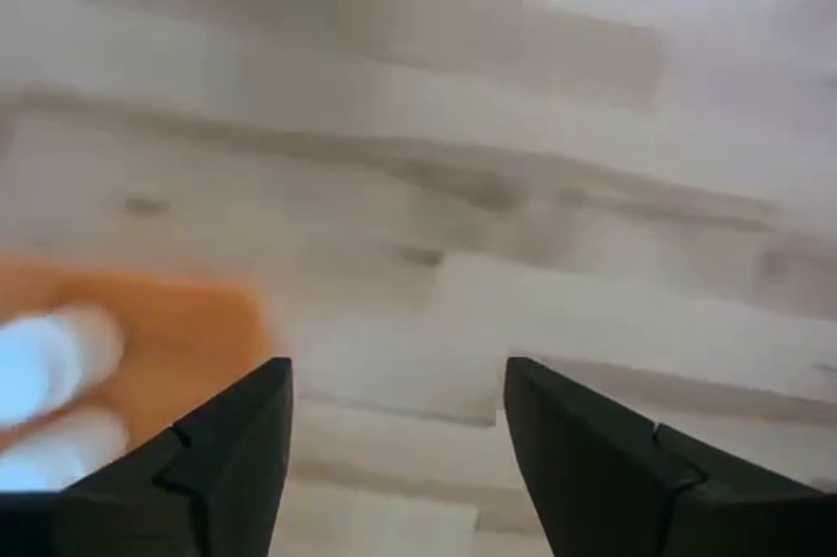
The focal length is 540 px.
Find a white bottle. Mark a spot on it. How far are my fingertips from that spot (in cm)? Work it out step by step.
Where the fingertips would meet: at (412, 388), depth ~ 10.9 cm
White bottle: at (30, 362), depth ~ 20.1 cm
Ahead = object depth - fingertip depth = 20.1 - 10.9 = 9.2 cm
Right of the fingertips ~ -13.4 cm
Down from the fingertips ~ 0.6 cm
Distance = sqrt(ahead**2 + right**2 + down**2) = sqrt(9.2**2 + (-13.4)**2 + 0.6**2) = 16.3 cm
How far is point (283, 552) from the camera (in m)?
0.285
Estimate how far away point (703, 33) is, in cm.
27.4
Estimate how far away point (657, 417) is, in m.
0.288
